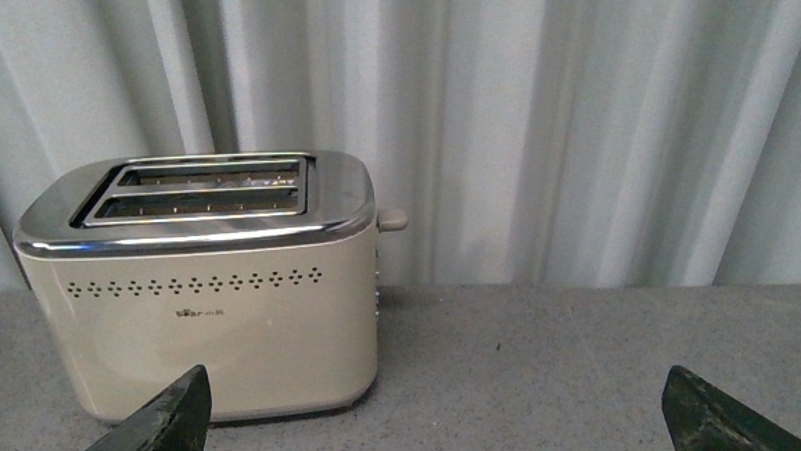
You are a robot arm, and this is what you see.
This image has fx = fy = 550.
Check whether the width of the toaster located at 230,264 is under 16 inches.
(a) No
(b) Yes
b
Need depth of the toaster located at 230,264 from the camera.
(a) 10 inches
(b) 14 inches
b
